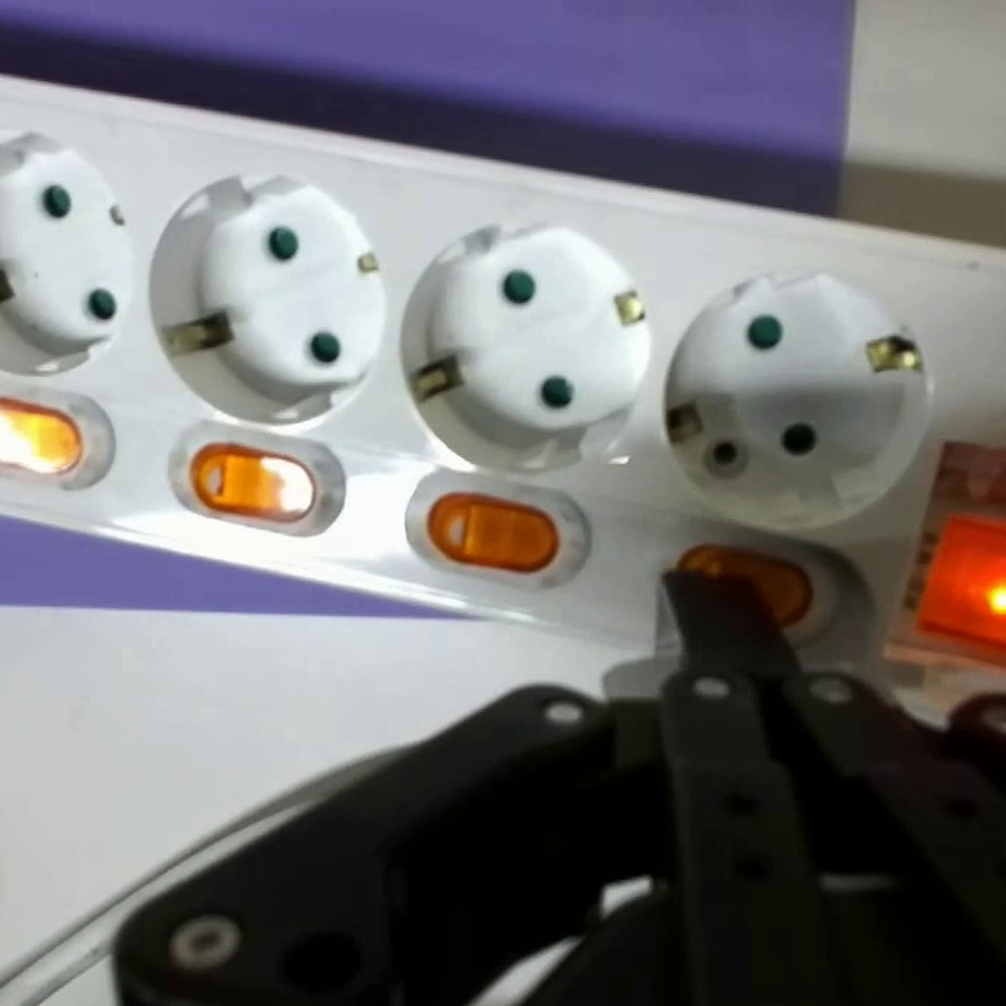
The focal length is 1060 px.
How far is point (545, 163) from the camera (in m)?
0.196
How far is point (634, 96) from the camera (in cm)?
19.0
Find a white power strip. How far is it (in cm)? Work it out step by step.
Location: (390, 313)
Opposite edges: (393, 595), (469, 159)
Span in pixels = √((469 − 393)² + (595 − 159)²) = 443 px
Physical span ≈ 7.2 cm
Depth = focal length × physical span ÷ span in pixels = 1060 × 7.2 ÷ 443 = 17.2 cm
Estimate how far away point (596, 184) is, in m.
0.158
